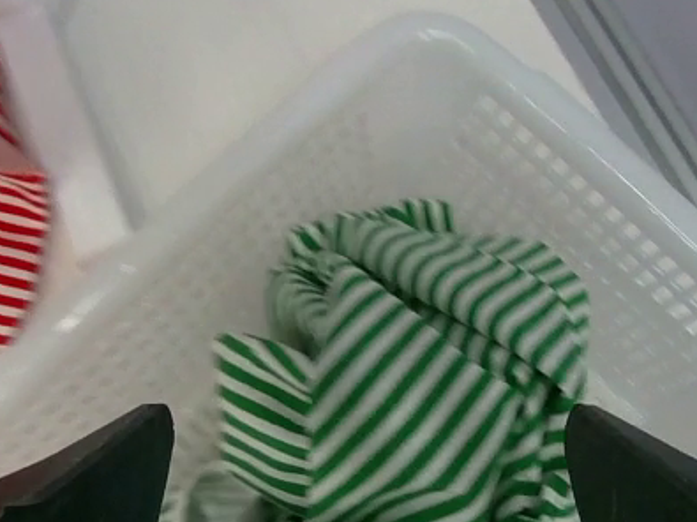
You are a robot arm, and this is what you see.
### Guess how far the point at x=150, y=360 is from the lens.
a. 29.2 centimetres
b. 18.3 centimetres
a

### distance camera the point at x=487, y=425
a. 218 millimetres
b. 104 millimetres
a

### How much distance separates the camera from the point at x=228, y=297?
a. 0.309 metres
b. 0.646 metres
a

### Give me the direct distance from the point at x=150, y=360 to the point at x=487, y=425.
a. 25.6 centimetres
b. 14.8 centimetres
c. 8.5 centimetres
b

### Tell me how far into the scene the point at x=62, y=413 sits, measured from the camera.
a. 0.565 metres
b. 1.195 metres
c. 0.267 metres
c

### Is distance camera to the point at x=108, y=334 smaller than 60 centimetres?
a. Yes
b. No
a

